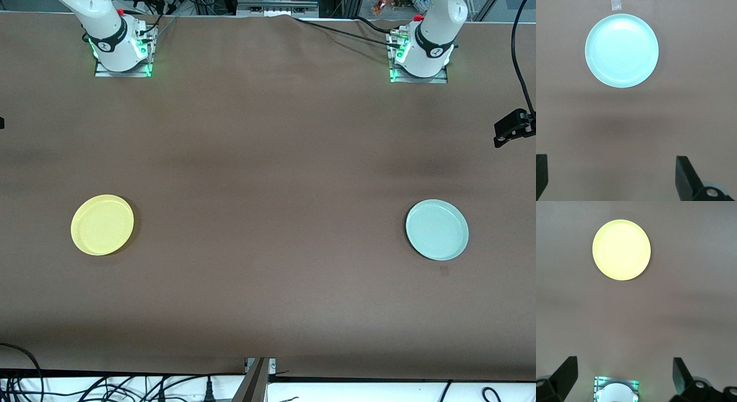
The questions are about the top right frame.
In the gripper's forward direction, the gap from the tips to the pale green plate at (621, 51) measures 15.9 inches.
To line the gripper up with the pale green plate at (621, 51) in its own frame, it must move 3.8 inches up.
